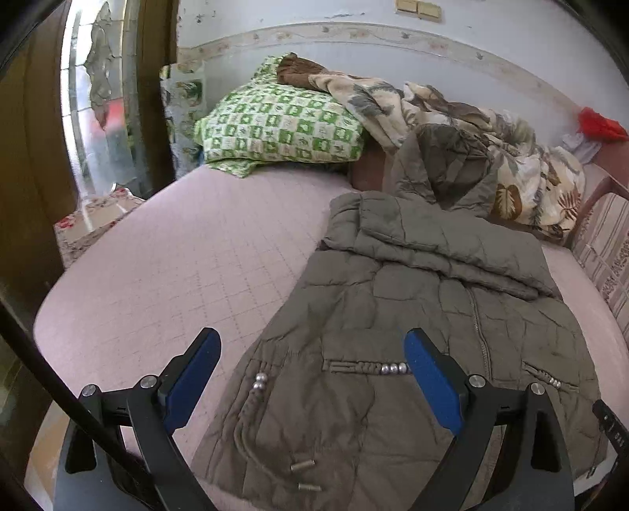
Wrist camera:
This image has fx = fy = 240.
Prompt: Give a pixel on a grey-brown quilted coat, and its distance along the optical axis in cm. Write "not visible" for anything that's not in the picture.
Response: x=397, y=326, 25.6 centimeters

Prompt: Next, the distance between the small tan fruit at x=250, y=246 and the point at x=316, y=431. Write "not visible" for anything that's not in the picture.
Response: not visible

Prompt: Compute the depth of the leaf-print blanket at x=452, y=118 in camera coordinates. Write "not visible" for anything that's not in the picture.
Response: 55.5 centimeters

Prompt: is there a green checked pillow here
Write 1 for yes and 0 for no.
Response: 1

